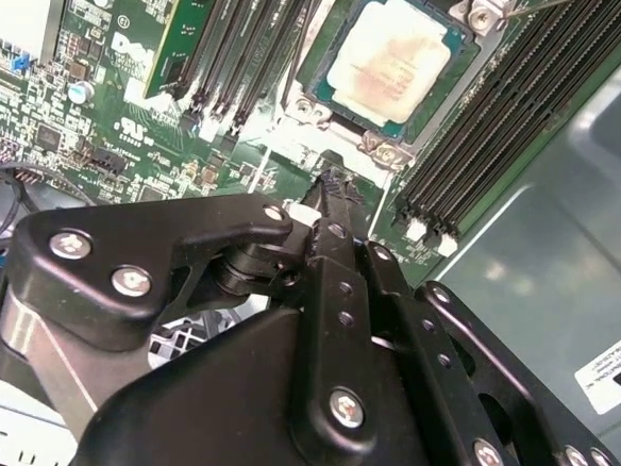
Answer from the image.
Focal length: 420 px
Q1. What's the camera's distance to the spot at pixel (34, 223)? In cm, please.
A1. 6.8 cm

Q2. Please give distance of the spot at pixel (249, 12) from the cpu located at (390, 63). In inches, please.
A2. 2.5 in

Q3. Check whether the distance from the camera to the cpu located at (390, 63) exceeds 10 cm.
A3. yes

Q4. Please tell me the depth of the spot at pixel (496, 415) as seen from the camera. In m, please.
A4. 0.100 m

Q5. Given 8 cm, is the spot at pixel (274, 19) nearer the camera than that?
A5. no

